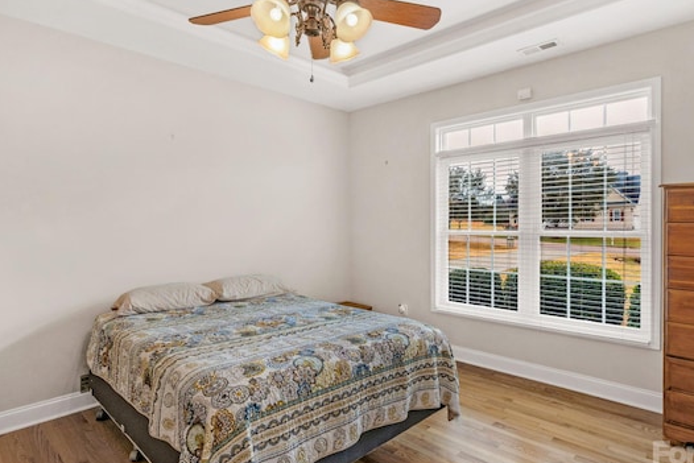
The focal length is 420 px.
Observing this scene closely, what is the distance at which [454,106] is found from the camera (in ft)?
13.0

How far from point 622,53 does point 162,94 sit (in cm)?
353

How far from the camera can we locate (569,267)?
3.29m

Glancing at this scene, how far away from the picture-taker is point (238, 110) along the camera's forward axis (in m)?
3.96

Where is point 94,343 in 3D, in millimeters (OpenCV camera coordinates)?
(-1699, 758, 2897)

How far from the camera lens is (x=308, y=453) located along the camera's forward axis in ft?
6.10

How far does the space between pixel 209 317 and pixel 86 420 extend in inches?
42.5

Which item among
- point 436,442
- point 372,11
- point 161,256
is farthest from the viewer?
point 161,256

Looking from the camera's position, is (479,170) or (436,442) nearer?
(436,442)

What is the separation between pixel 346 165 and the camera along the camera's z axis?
4.95 meters

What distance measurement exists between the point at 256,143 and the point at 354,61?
3.94ft

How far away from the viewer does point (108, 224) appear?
3.22 meters

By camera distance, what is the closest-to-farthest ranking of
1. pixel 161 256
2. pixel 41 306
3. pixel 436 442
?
1. pixel 436 442
2. pixel 41 306
3. pixel 161 256

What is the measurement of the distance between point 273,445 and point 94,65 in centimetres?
296

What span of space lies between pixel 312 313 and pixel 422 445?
1.11 metres

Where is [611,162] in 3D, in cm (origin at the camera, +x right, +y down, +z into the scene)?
(198, -51, 304)

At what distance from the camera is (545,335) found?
11.0 feet

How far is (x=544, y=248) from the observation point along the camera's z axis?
3.43 m

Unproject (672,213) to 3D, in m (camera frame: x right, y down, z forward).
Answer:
(1.87, -0.11, 2.31)

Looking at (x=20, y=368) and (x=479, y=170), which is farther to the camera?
(x=479, y=170)

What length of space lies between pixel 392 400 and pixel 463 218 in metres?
2.21

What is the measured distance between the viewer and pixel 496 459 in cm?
228

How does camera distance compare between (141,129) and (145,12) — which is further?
(141,129)
